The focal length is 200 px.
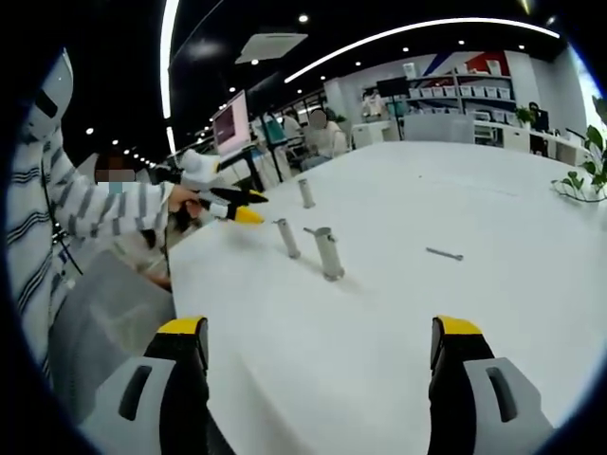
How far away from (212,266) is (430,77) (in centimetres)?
540.7

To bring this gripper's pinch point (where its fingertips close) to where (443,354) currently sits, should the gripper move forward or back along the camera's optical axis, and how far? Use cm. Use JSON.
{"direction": "back", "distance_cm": 6.5}

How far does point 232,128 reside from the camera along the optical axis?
75.7 cm

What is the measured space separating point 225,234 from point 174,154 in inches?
218.20

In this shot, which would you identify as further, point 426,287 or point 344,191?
point 344,191

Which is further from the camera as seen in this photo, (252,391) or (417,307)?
(417,307)

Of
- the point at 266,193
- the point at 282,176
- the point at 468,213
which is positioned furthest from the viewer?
the point at 282,176

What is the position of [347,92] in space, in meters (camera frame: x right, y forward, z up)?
(0.968, 4.642, 3.928)

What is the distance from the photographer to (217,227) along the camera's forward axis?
1.737ft

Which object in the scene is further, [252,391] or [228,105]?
[228,105]

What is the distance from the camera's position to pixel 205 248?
0.428 m

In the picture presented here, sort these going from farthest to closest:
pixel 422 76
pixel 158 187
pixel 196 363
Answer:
pixel 422 76, pixel 158 187, pixel 196 363

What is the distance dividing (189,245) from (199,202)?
0.205 m

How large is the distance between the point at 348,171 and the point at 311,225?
351 millimetres

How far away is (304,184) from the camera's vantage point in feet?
1.416

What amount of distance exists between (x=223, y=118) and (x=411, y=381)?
1.063m

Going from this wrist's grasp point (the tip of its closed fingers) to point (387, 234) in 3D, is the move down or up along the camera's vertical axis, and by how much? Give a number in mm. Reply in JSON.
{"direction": "up", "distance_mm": 57}

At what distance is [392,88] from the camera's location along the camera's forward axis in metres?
2.793

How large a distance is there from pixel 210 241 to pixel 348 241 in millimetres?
348

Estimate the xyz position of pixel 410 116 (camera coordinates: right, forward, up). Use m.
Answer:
(0.552, 0.915, 0.659)

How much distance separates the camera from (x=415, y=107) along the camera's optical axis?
147.29 inches

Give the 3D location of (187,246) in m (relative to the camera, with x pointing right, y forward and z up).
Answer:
(-0.346, 0.476, -0.042)

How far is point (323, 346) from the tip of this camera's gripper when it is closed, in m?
0.060

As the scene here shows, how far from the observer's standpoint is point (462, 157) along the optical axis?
52.5 cm

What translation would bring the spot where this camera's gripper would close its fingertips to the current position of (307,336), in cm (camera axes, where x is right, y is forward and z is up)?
(-0.9, 5.5, -4.1)

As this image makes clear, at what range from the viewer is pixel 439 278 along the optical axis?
0.189 meters

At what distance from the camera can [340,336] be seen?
0.559 ft
